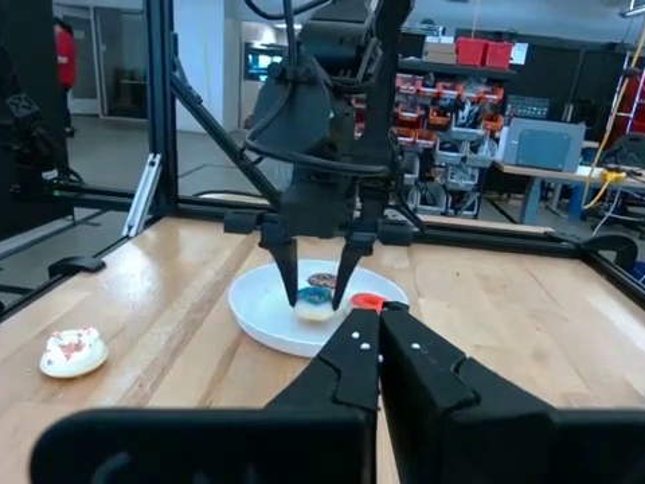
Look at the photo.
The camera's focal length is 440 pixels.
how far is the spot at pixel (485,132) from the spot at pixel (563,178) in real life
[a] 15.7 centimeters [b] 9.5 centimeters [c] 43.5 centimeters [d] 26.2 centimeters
c
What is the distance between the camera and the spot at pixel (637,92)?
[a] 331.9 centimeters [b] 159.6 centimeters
a
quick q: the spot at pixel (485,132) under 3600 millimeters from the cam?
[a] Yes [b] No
a
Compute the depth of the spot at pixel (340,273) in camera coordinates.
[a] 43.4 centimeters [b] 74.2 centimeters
a
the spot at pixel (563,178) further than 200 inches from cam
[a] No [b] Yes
a
